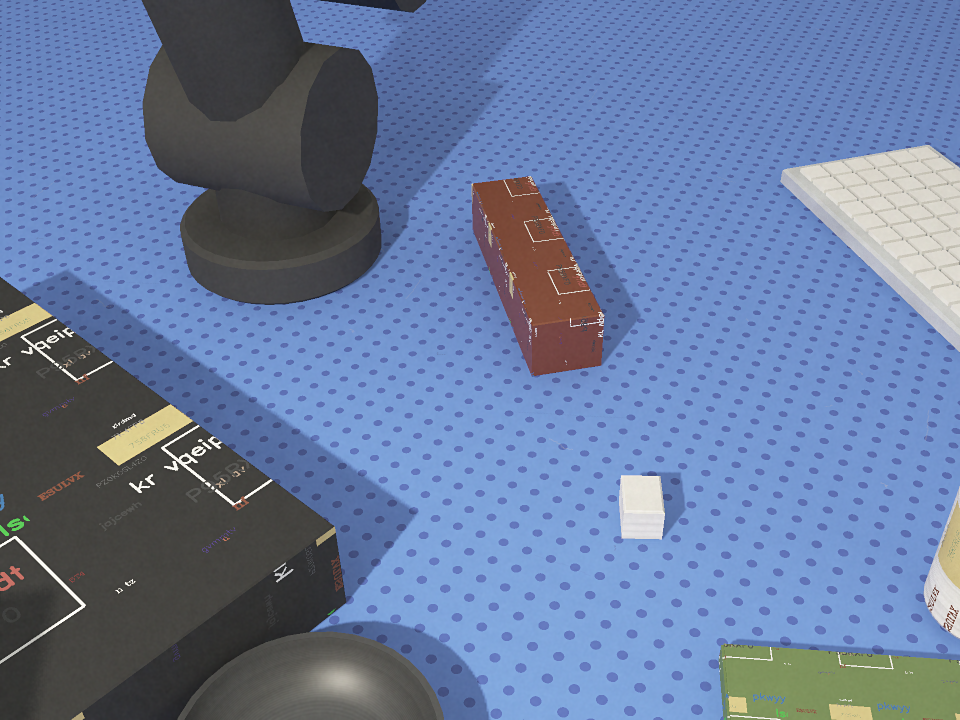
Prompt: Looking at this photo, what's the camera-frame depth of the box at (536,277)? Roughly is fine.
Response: 68 centimetres

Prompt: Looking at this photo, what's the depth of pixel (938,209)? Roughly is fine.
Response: 78 centimetres

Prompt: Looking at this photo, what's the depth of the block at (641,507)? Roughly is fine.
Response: 55 centimetres

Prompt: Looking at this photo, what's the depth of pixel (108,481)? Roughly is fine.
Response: 52 centimetres

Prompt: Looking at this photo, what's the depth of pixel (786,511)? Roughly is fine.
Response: 57 centimetres

